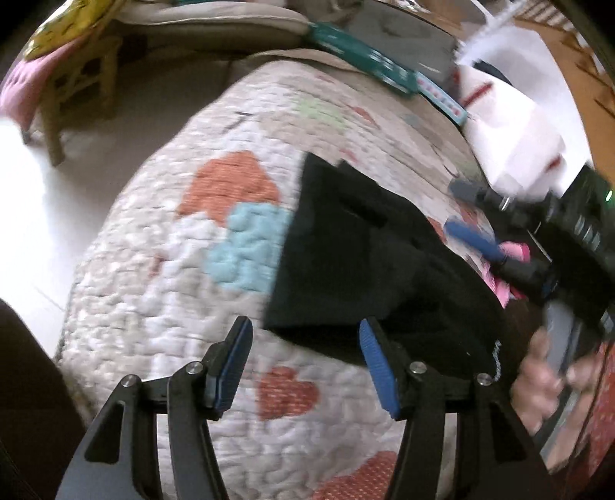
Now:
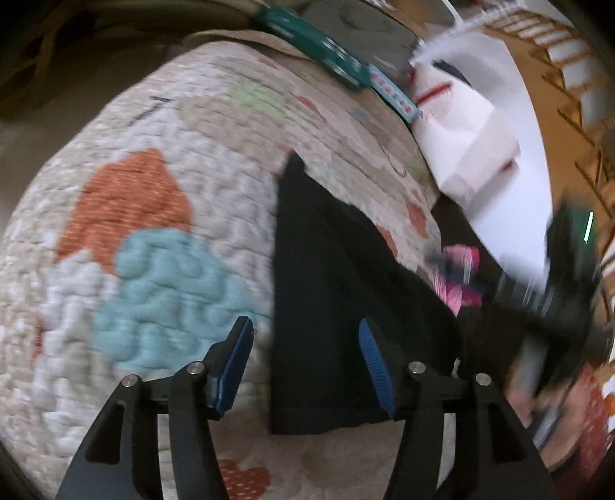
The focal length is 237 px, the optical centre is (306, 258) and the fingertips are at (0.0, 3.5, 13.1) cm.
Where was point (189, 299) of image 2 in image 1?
[276, 248]
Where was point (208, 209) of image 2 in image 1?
[290, 192]
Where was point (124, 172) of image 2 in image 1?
[226, 165]
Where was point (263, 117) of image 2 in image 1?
[326, 126]
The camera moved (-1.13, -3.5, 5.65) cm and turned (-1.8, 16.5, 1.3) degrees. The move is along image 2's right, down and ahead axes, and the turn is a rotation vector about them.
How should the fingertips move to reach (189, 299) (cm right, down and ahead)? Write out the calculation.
In image 1: (276, 248)
Lens distortion: too large to triangulate
Estimated depth ≈ 11.6 cm
Right of the camera ≈ -6.3 cm
Down from the camera ≈ 2.2 cm
Offset = (right, down, depth) - fingertips = (-6.3, 2.2, 11.6) - (0.0, 3.5, 13.1) = (-6.3, -1.3, -1.5) cm
Between the fingers? no
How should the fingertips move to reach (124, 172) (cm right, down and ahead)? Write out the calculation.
In image 1: (226, 165)
Lens distortion: too large to triangulate
Estimated depth ≈ 11.4 cm
Right of the camera ≈ -12.0 cm
Down from the camera ≈ -5.7 cm
Offset = (right, down, depth) - fingertips = (-12.0, -5.7, 11.4) - (0.0, 3.5, 13.1) = (-12.0, -9.2, -1.7) cm
Between the fingers? no
